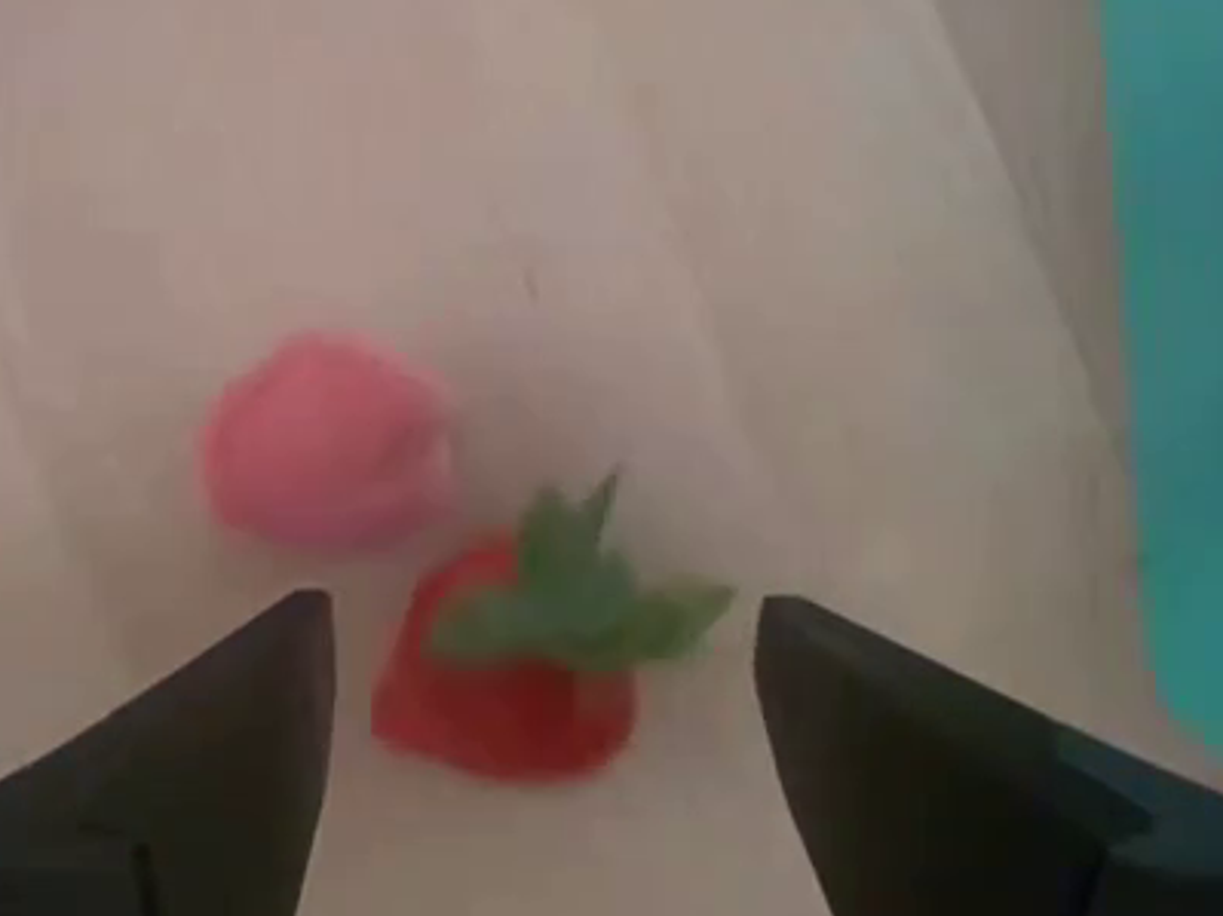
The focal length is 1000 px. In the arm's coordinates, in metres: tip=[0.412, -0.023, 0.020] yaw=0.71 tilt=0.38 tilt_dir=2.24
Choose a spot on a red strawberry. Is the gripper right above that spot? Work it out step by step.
Red strawberry: at (516, 657)
Going straight down, the gripper lands at: (547, 631)
Gap right in the image ~ -0.004 m
Gap up in the image ~ -0.003 m
Image right, in the arm's axes = (cos(yaw), sin(yaw)) = (cos(0.71), sin(0.71)) = (0.758, 0.652)
Image up, in the arm's axes = (-sin(yaw), cos(yaw)) = (-0.652, 0.758)
Move = gap right * image right + gap up * image up = -0.004 * (0.758, 0.652) + (-0.003) * (-0.652, 0.758) = (-0.001, -0.005) m
Target = tip + move = (0.412, -0.023) + (-0.001, -0.005) = (0.411, -0.028) m
Length of the move = sqrt((-0.001)**2 + (-0.005)**2) = 0.005 m
Lined up (within 0.02 m)? 0.005 < 0.02, so yes
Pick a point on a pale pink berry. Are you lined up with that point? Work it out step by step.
Pale pink berry: at (323, 442)
Going straight down, the gripper lands at: (547, 631)
Gap right in the image ~ -0.027 m
Gap up in the image ~ 0.023 m
Image right, in the arm's axes = (cos(yaw), sin(yaw)) = (cos(0.71), sin(0.71)) = (0.758, 0.652)
Image up, in the arm's axes = (-sin(yaw), cos(yaw)) = (-0.652, 0.758)
Move = gap right * image right + gap up * image up = -0.027 * (0.758, 0.652) + 0.023 * (-0.652, 0.758) = (-0.035, 0.000) m
Target = tip + move = (0.412, -0.023) + (-0.035, 0.000) = (0.377, -0.023) m
Length of the move = sqrt((-0.035)**2 + 0.000**2) = 0.035 m
Lined up (within 0.02 m)? 0.035 >= 0.02, so no
